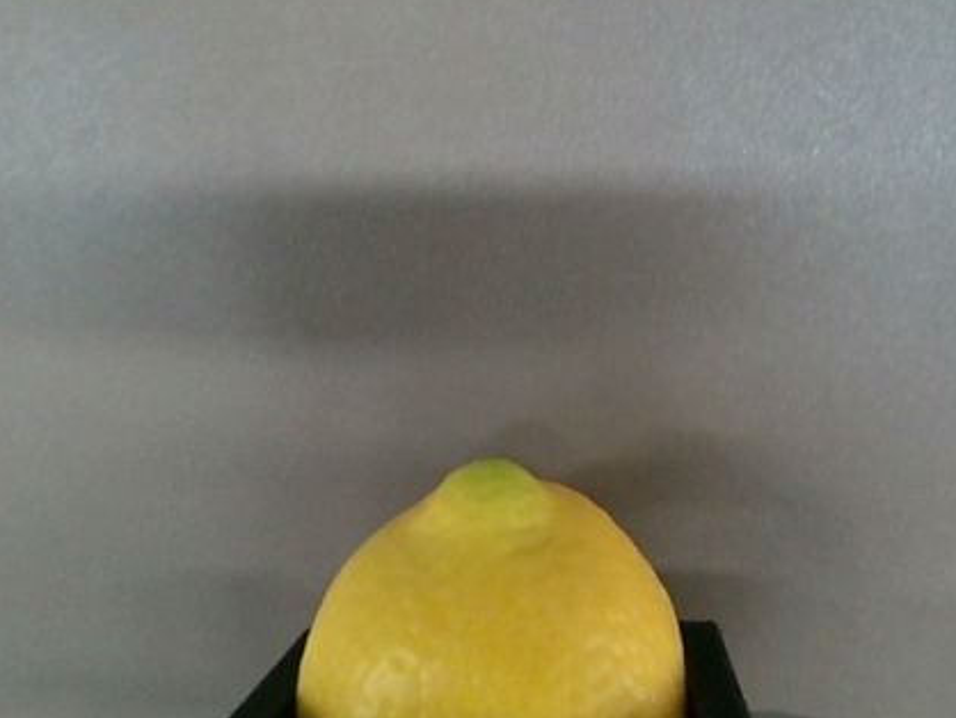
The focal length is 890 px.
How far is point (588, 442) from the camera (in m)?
0.17
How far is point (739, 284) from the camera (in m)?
0.16
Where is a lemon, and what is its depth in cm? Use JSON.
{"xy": [492, 680], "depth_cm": 11.5}
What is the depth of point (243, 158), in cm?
16.3
